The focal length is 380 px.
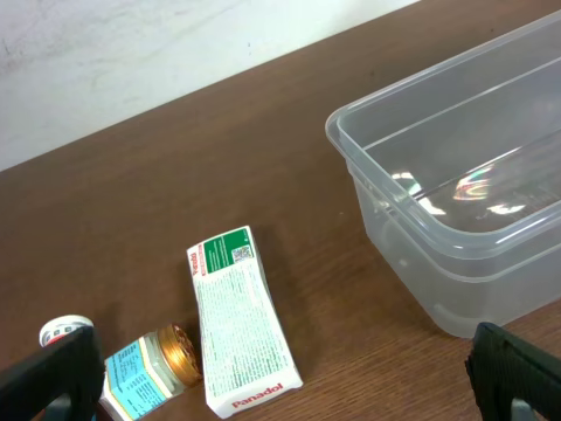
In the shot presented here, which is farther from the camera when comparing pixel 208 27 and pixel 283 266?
pixel 208 27

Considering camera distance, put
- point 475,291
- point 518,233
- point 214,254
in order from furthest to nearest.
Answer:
1. point 214,254
2. point 475,291
3. point 518,233

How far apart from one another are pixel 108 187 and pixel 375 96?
33.5cm

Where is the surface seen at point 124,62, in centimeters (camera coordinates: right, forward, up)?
(-21.5, 52.6, 20.4)

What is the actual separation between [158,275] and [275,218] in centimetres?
10.8

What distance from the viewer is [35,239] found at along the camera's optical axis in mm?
407

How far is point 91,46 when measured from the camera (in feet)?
1.649

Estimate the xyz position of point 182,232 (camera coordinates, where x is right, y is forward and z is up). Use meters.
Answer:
(-0.088, 0.347, -0.020)

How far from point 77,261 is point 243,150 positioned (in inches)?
7.76

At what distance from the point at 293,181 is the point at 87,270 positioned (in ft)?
0.670

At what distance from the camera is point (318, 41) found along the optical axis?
1.920ft

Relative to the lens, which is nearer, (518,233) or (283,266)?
(518,233)

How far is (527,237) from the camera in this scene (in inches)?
6.00

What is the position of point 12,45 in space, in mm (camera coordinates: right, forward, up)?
(-334, 478, 206)

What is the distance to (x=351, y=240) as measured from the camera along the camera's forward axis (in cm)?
28.6

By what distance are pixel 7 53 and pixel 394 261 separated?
1.745 ft

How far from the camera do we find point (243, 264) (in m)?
0.258

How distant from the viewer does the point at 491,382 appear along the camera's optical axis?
8.5 cm

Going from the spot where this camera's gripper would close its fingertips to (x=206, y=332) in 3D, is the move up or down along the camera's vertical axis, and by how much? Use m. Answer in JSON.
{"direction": "down", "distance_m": 0.039}

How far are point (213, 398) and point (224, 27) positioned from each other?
492 mm

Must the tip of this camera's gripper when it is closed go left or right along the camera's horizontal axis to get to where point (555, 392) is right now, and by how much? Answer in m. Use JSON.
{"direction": "right", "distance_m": 0.047}

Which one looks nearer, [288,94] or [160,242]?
[160,242]

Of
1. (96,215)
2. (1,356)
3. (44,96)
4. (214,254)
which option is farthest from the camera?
(44,96)

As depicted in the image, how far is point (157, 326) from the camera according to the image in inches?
10.97

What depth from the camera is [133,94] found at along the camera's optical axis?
21.83 inches

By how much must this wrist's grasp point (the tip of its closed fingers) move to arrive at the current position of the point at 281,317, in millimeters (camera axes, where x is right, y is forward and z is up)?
(-1, 160, -38)

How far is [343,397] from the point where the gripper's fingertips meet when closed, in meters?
0.136
